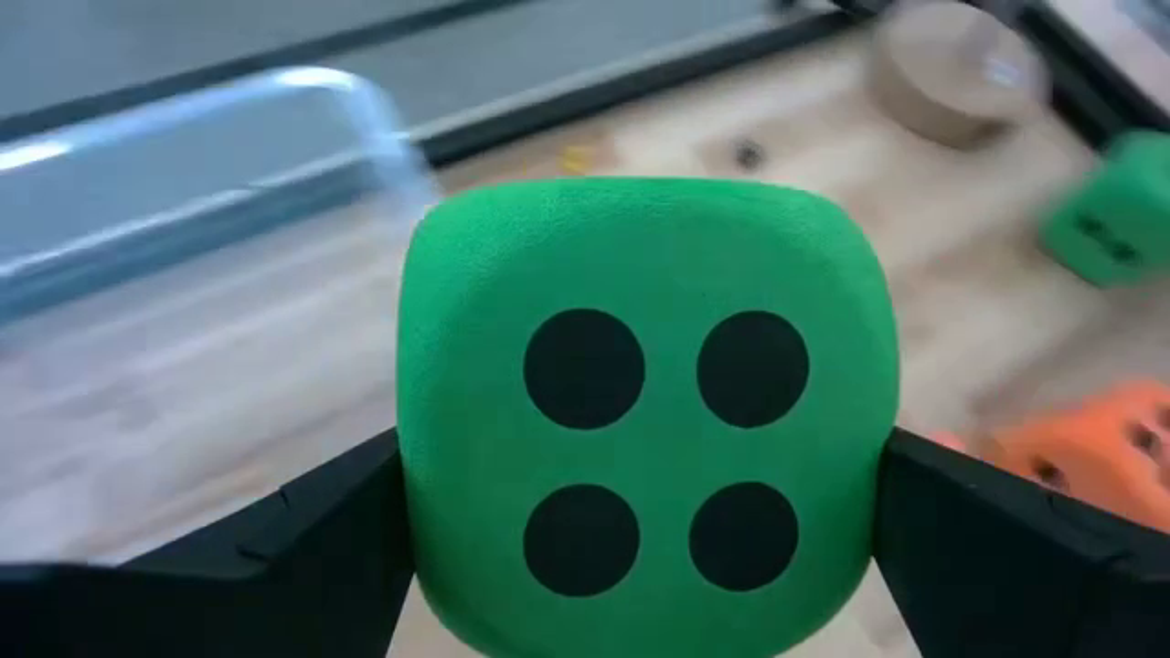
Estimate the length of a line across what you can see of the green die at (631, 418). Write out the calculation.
True size ≈ 7.1 cm
Endpoints: (399, 418), (893, 418)
Apparent size = 893 - 399 = 494 px
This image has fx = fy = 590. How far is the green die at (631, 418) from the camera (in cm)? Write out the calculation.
Distance = focal length · true size / apparent size = 590 · 7.1 / 494 = 8.5 cm
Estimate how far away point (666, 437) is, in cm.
8.3
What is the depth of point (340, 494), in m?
0.073
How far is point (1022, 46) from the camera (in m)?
0.512
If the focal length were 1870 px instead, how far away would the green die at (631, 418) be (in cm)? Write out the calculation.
Distance = focal length · true size / apparent size = 1870 · 7.1 / 494 = 26.9 cm
